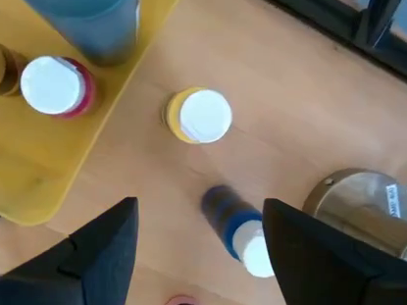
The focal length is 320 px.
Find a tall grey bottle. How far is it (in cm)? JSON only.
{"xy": [89, 18], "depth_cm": 11.6}
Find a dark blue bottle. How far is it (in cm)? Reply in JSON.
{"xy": [239, 234], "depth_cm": 19.1}
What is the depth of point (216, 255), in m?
0.28
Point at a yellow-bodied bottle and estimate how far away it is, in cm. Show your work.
Pixel: (197, 116)
Edges: (197, 87), (197, 143)
Size in pixels = 143 - 87 = 56 px
True size ≈ 2.8 cm
Distance = focal length · true size / size in pixels = 320 · 2.8 / 56 = 16.0 cm
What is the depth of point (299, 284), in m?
0.08
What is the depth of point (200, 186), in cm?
27.0
